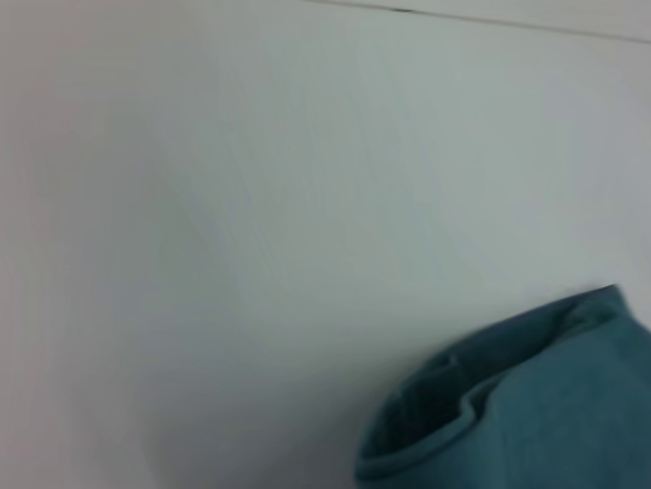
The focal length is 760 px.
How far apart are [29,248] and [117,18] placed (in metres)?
0.122

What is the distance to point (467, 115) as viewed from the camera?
440 millimetres

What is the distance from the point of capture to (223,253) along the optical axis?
286 millimetres

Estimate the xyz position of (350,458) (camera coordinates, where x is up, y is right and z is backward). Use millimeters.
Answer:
(-76, 9, -271)

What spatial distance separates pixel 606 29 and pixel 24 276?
21.27 inches

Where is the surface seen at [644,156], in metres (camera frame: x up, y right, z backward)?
(0.060, 0.219, -0.546)

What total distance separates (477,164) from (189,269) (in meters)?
0.204

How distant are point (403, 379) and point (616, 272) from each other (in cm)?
19.6

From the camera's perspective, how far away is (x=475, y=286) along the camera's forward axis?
36.2 centimetres

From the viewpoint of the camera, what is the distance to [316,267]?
1.016ft

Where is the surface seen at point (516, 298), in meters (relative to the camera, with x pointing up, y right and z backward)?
(-0.026, 0.093, -0.377)

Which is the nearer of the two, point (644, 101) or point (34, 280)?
point (34, 280)

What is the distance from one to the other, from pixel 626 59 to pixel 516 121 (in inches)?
8.19

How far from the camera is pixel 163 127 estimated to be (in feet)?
0.987

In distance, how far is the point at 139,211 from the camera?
10.76 inches

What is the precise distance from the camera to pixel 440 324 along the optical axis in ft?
1.097

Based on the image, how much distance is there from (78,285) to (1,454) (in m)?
0.060

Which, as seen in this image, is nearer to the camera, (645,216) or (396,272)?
(396,272)

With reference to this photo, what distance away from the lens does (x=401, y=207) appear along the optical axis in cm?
36.2

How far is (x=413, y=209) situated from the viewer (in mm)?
366

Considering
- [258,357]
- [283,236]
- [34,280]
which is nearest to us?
[34,280]

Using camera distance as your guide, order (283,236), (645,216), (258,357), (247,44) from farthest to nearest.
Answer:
(645,216), (247,44), (283,236), (258,357)

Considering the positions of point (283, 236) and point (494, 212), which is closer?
point (283, 236)
